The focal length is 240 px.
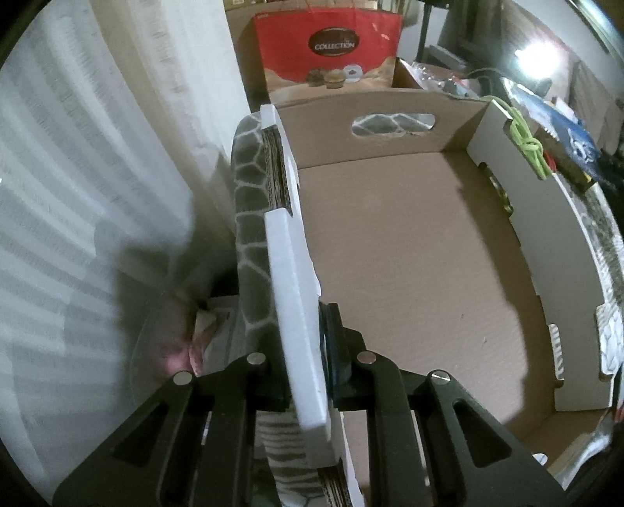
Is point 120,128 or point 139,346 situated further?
point 139,346

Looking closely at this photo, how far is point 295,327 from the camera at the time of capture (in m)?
0.07

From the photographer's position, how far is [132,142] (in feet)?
0.56

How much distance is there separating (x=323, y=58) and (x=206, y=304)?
1.913 feet

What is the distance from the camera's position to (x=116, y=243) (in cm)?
20.7

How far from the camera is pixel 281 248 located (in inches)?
3.29

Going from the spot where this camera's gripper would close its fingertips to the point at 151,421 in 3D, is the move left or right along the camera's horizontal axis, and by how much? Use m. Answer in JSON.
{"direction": "left", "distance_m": 0.045}

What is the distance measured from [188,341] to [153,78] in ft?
1.37

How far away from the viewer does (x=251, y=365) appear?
0.07 metres

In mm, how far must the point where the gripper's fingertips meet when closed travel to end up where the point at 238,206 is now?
94

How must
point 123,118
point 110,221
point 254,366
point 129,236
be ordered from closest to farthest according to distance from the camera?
point 254,366 → point 123,118 → point 110,221 → point 129,236

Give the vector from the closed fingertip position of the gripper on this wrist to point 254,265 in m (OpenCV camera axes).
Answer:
(-0.035, -0.026, 0.021)

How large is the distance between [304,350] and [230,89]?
0.38 m

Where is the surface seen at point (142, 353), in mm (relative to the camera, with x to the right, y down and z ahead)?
(-241, 148, 261)

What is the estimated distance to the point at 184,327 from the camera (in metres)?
0.38

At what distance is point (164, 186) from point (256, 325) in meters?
0.21

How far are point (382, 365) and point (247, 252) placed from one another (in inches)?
4.47

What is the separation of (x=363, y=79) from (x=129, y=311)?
666mm

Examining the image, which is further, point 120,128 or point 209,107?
point 209,107

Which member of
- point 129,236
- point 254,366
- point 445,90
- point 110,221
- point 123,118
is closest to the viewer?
point 254,366

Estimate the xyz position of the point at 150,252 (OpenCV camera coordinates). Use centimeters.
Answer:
(-21.0, 0.2, 26.7)

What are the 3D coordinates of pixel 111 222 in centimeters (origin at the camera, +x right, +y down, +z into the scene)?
(-21.6, -3.1, 19.5)

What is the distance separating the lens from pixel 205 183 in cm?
27.0

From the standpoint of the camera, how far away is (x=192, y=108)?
0.18 meters

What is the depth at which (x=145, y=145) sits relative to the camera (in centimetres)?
18.6

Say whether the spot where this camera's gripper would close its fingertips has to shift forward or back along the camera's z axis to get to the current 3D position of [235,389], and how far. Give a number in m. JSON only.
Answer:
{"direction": "back", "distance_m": 0.070}
